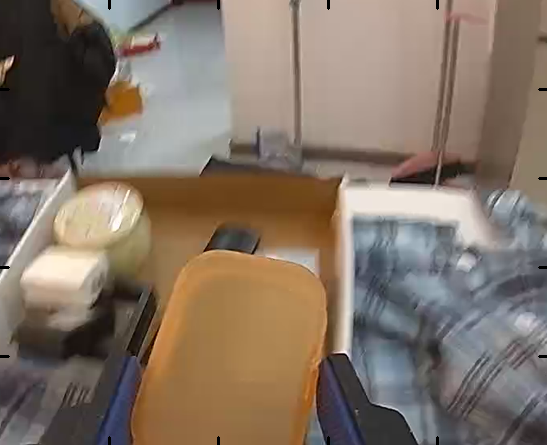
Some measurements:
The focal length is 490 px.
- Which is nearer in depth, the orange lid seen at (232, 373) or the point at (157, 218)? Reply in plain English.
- Looks like the orange lid seen at (232, 373).
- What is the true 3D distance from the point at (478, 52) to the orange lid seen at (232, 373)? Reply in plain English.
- Estimated: 170.1 centimeters.
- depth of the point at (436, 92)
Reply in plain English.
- 164.5 centimeters, roughly.
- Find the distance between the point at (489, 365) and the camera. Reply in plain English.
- Roughly 26.4 centimeters.
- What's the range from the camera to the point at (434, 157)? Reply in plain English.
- 157.9 centimeters.
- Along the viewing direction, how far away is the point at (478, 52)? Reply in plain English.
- The depth is 152.0 centimeters.
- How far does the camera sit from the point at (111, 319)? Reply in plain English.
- 30.9 centimeters, roughly.
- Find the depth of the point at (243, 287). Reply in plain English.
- The depth is 12.1 centimeters.
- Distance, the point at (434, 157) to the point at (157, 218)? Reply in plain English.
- About 134.3 centimeters apart.
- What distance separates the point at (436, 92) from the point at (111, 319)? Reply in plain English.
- Roughly 159.3 centimeters in a straight line.
